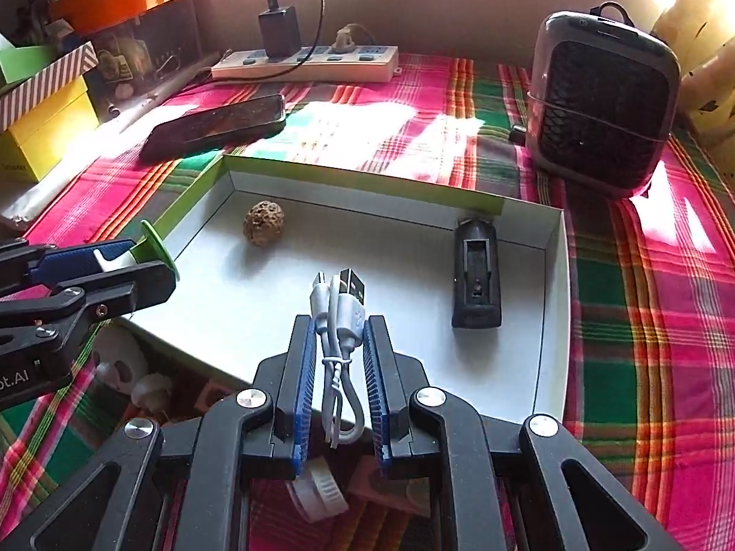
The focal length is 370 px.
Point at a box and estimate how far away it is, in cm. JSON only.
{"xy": [242, 300], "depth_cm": 21.4}
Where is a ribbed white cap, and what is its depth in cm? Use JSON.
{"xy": [316, 491], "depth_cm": 11.6}
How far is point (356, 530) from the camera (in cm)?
12.2
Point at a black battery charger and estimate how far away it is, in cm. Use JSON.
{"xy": [476, 279], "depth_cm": 18.1}
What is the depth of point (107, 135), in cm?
42.7
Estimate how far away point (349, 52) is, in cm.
43.3
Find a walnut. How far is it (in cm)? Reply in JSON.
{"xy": [263, 222], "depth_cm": 22.9}
